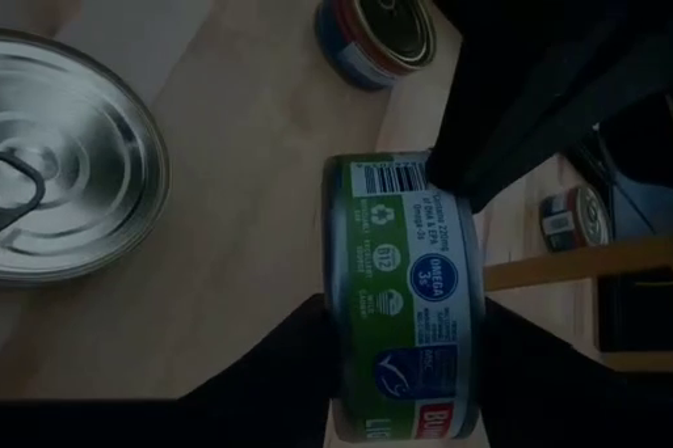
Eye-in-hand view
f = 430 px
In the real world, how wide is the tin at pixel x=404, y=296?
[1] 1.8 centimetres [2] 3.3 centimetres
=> 2
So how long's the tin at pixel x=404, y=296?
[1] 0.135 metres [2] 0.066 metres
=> 2
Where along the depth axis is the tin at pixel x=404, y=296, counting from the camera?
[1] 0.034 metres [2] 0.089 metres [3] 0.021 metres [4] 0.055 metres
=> 2
